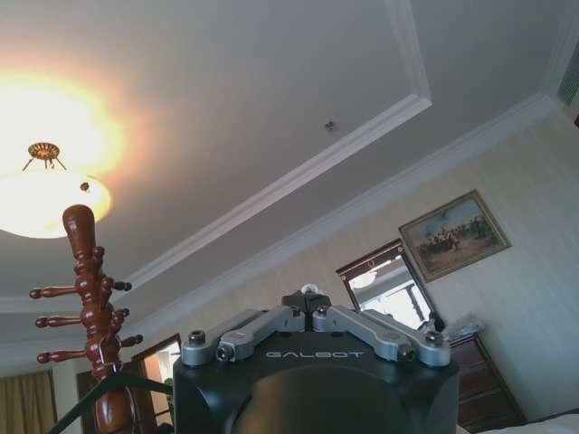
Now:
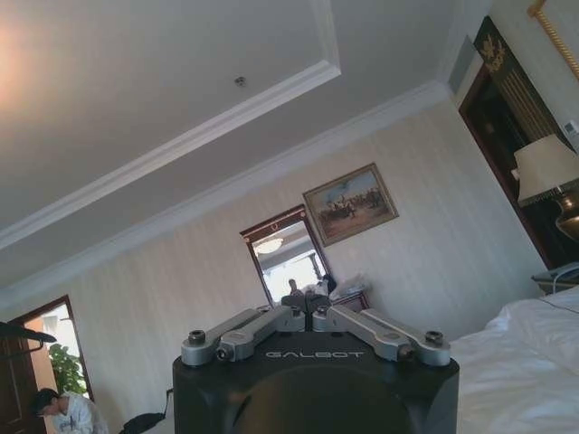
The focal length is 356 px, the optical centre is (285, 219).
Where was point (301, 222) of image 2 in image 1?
[399, 257]
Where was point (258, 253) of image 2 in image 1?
[354, 289]
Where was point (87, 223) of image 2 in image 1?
[194, 268]
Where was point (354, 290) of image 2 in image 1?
[467, 331]
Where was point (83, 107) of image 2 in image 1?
[193, 167]
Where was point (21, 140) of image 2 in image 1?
[144, 201]
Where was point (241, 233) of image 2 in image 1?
[336, 271]
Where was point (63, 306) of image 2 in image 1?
[175, 343]
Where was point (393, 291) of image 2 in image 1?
[514, 331]
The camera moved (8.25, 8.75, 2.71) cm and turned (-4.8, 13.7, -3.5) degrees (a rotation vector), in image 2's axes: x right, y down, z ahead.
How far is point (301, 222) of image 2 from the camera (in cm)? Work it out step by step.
Match in image 1: (399, 257)
Lens distortion: small
Corrected for the turn = (399, 257) rotated by (4.8, -13.7, 3.5) degrees = (308, 230)
Disparity in y = 230 − 222 = 8 px, too small to triangulate
Depth by eye ≈ 370.6 cm
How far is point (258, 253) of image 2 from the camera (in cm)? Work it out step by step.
Match in image 1: (354, 289)
Lens distortion: small
Corrected for the turn = (354, 289) rotated by (4.8, -13.7, 3.5) degrees = (264, 259)
Disparity in x = 264 − 258 = 6 px, too small to triangulate
Depth by eye ≈ 377.4 cm
